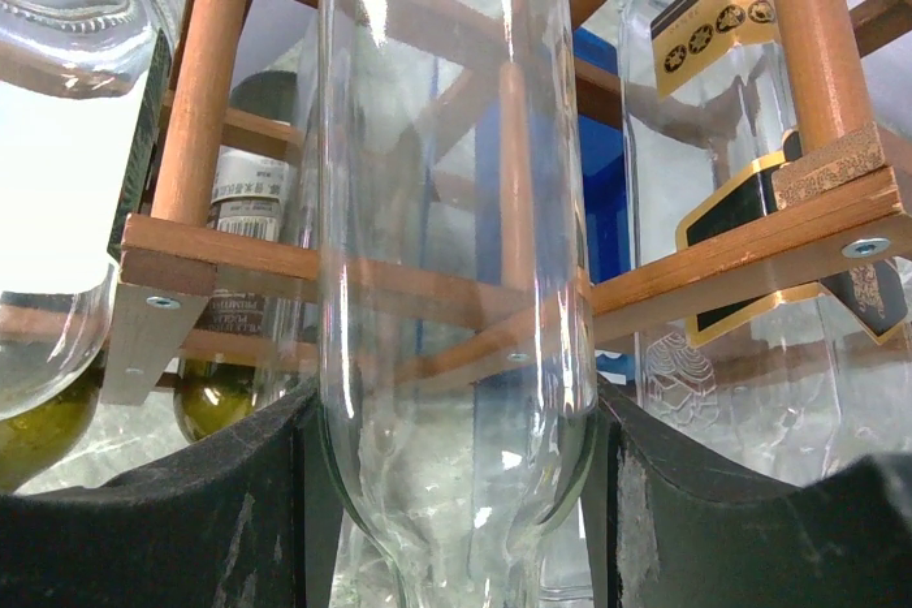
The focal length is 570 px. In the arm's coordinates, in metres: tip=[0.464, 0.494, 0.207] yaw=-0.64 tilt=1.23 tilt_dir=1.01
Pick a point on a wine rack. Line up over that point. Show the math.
Wine rack: at (867, 189)
Going straight down, the gripper lands at: (471, 380)
Offset right in the picture ≈ 0.082 m
Offset up in the picture ≈ 0.019 m
Picture right, in the arm's axes = (cos(yaw), sin(yaw)) = (cos(-0.64), sin(-0.64)) = (0.802, -0.597)
Picture up, in the arm's axes = (-sin(yaw), cos(yaw)) = (0.597, 0.802)
Move = offset right × picture right + offset up × picture up = 0.082 × (0.802, -0.597) + 0.019 × (0.597, 0.802) = (0.077, -0.034) m
Goal = tip + move = (0.464, 0.494) + (0.077, -0.034) = (0.541, 0.460) m
Length of the move = √(0.077² + (-0.034)²) = 0.084 m
Lined up already (within 0.02 m)? 0.084 ≥ 0.02, so no
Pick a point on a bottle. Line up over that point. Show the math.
Bottle: at (779, 376)
Going straight down, the gripper lands at: (471, 380)
Offset right in the picture ≈ 0.080 m
Offset up in the picture ≈ 0.001 m
Picture right, in the arm's axes = (cos(yaw), sin(yaw)) = (cos(-0.64), sin(-0.64)) = (0.802, -0.597)
Picture up, in the arm's axes = (-sin(yaw), cos(yaw)) = (0.597, 0.802)
Move = offset right × picture right + offset up × picture up = 0.080 × (0.802, -0.597) + 0.001 × (0.597, 0.802) = (0.065, -0.047) m
Goal = tip + move = (0.464, 0.494) + (0.065, -0.047) = (0.529, 0.447) m
Length of the move = √(0.065² + (-0.047)²) = 0.080 m
Lined up already (within 0.02 m)? 0.080 ≥ 0.02, so no
